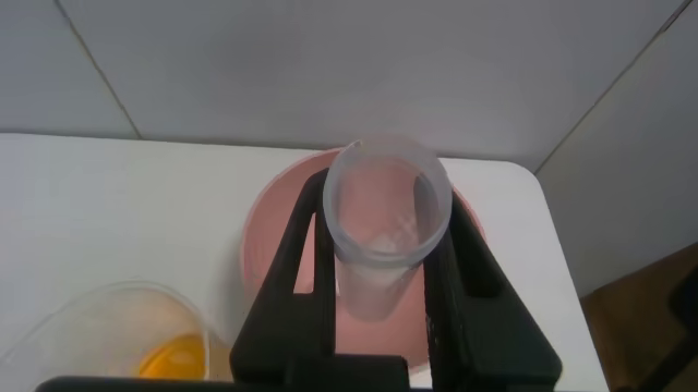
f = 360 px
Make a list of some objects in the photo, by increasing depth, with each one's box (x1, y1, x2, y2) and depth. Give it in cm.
1. orange object: [137, 334, 206, 380], 23.2 cm
2. pink plate: [240, 149, 428, 369], 23.3 cm

